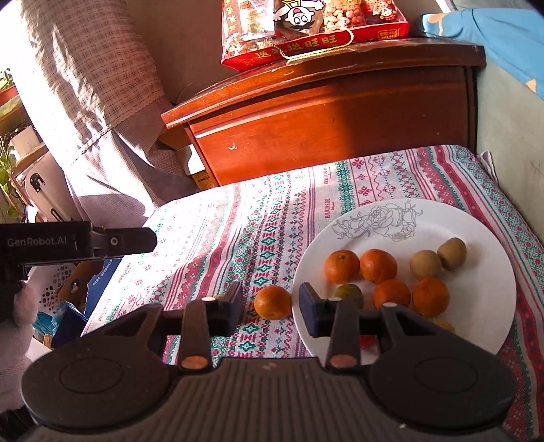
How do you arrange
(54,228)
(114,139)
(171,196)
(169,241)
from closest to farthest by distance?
(54,228)
(169,241)
(114,139)
(171,196)

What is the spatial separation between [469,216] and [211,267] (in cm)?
29.8

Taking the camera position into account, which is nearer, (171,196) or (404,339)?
(404,339)

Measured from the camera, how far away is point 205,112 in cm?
33.9

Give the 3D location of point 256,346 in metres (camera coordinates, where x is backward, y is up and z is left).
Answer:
(-0.204, -0.103, 0.010)

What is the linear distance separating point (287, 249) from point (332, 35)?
0.424 meters

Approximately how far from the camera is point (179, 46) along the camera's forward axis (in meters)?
0.622

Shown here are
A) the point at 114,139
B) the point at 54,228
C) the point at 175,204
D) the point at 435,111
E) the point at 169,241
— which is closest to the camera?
the point at 54,228

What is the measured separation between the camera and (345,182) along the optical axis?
1.067 feet

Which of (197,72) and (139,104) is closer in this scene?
(139,104)

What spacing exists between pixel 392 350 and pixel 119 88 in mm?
679

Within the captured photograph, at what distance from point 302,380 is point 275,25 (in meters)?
0.546

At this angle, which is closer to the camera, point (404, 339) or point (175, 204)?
point (404, 339)

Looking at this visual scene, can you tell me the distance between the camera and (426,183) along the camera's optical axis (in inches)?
10.70

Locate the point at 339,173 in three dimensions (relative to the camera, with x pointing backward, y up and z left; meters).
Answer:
(-0.344, 0.078, -0.101)

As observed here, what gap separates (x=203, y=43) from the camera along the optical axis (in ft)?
2.022

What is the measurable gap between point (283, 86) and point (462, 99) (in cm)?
25.7

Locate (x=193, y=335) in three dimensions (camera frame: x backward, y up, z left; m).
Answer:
(-0.069, -0.032, 0.022)

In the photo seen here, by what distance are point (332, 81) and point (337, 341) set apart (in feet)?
1.040

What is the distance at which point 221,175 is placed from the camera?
43.2cm

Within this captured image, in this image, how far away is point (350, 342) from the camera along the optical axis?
0.215ft

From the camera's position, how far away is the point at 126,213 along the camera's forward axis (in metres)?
0.594

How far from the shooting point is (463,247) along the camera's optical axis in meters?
0.167
